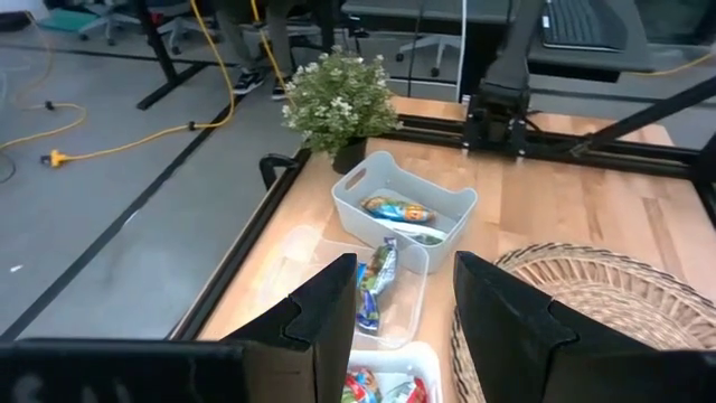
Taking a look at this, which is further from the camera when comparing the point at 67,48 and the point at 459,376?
the point at 67,48

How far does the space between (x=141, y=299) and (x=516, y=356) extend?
1795 mm

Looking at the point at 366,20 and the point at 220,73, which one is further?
the point at 220,73

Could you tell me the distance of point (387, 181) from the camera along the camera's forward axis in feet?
2.190

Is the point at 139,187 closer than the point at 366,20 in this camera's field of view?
No

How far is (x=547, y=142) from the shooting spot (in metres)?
0.740

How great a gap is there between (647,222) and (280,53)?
7.658 ft

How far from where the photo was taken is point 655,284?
513mm

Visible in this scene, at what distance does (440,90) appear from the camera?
2756mm

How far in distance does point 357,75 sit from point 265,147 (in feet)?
5.905

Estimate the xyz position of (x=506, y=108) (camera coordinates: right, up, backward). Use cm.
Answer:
(27.1, 18.1, -67.3)

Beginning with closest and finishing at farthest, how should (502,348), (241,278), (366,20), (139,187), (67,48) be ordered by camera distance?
(502,348) < (241,278) < (366,20) < (139,187) < (67,48)

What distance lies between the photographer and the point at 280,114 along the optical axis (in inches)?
100.16

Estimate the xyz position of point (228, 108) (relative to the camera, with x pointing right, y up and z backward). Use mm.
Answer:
(-965, 708, -2633)

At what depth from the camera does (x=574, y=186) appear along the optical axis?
0.668 m

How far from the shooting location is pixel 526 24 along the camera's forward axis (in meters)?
0.621

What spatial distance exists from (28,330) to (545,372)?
201.7 centimetres

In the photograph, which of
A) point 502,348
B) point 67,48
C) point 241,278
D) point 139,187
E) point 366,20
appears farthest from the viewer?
point 67,48

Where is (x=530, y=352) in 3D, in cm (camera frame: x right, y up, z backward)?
(2.9, -2.5, -6.2)

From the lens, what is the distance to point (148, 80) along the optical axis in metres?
3.041

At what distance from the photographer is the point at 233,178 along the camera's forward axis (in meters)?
2.075

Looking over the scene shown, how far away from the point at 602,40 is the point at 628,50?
0.064 m

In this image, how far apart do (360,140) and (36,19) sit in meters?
5.266
